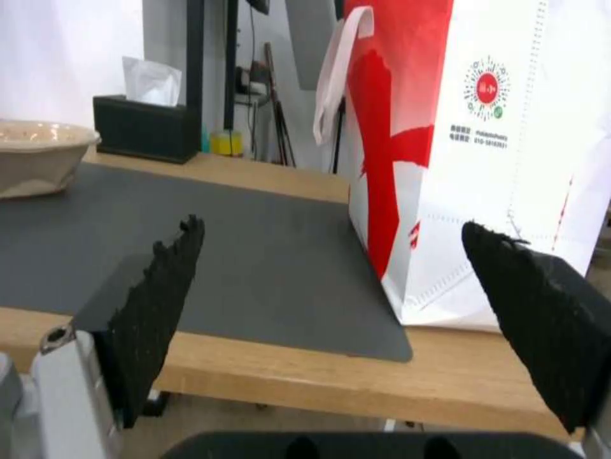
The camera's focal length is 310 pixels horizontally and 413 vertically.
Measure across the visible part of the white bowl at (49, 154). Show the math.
Physical size ~ 12.0 cm
Edges: (49, 122), (49, 192)
Size in the image = 192 - 122 = 70 px
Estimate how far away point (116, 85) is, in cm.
84.0
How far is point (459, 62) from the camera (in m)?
0.297
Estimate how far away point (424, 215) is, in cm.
33.5
